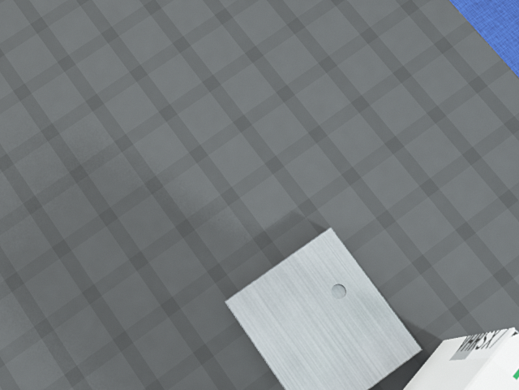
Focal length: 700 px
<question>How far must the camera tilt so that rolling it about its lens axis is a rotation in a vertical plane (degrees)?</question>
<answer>76 deg</answer>
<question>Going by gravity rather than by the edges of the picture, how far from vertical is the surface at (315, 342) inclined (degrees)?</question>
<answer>90 deg</answer>
